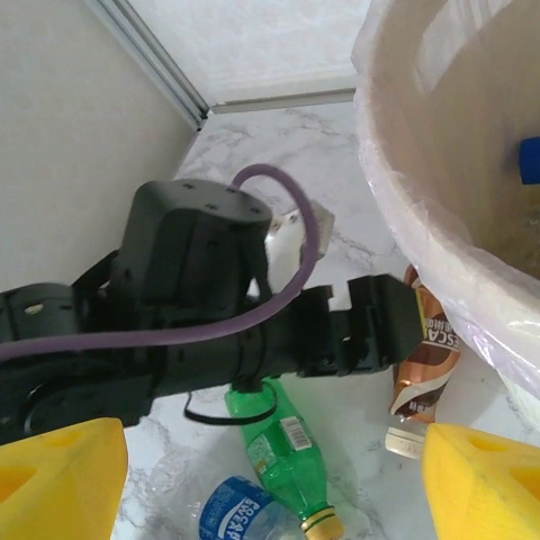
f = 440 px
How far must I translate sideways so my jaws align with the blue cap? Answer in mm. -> Right: 163 millimetres
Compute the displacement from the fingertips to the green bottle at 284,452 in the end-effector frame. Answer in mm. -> Right: 7 millimetres, then down: 217 millimetres, then forward: 203 millimetres
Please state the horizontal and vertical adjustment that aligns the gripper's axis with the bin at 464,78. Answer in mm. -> Right: 98 millimetres, then up: 69 millimetres
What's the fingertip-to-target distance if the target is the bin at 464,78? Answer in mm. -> 220 millimetres
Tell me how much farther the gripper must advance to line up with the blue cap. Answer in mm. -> 216 millimetres
